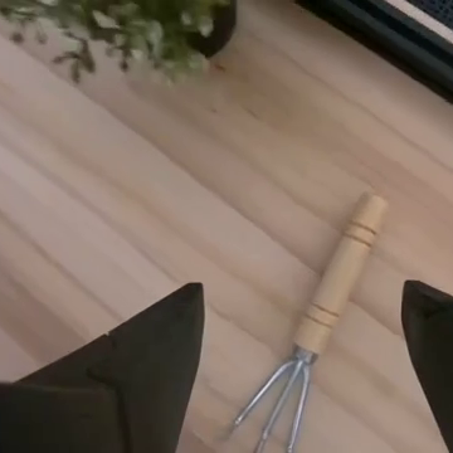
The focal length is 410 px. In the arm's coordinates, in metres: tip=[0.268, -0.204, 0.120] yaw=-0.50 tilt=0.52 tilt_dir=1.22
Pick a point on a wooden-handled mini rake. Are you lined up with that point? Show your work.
Wooden-handled mini rake: pixel (347, 263)
Spot straight below the gripper: (304, 297)
Offset right in the image: about 0.025 m
Offset up in the image: about 0.019 m
Image right, in the arm's axes = (cos(yaw), sin(yaw)) = (cos(-0.50), sin(-0.50)) = (0.878, -0.479)
Image up, in the arm's axes = (-sin(yaw), cos(yaw)) = (0.479, 0.878)
Move = offset right * image right + offset up * image up = 0.025 * (0.878, -0.479) + 0.019 * (0.479, 0.878) = (0.031, 0.005) m
Target = tip + move = (0.268, -0.204) + (0.031, 0.005) = (0.299, -0.199) m
Length of the move = sqrt(0.031^2 + 0.005^2) = 0.031 m
Lined up (within 0.02 m)? 0.031 >= 0.02, so no
